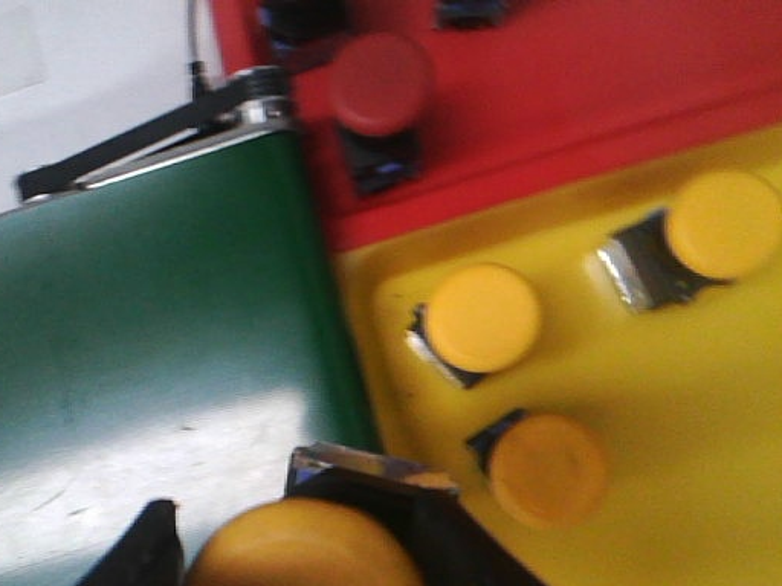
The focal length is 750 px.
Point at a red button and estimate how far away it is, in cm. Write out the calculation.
Position in the image: (382, 69)
Edge pixels: (330, 84), (433, 84)
Size in pixels = 433 − 330 = 103 px
Physical size ≈ 3.6 cm
Depth = focal length × physical size / size in pixels = 750 × 3.6 / 103 = 26.2 cm
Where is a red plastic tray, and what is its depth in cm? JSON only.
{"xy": [582, 87], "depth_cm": 33.8}
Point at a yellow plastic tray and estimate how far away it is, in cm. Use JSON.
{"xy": [678, 563], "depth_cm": 31.4}
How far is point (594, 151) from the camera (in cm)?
30.4
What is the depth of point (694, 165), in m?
0.313
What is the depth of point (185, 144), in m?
0.283
